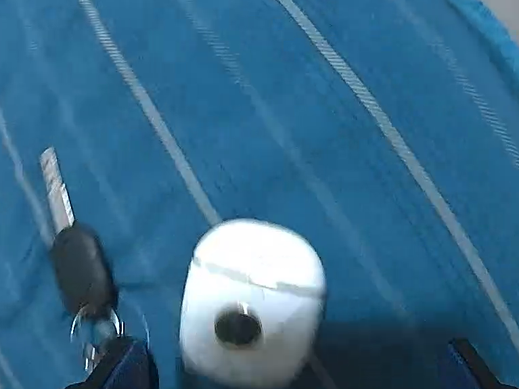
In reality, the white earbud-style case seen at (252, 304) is 4.6 cm wide.
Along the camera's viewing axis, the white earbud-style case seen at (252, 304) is 13.3 cm out.
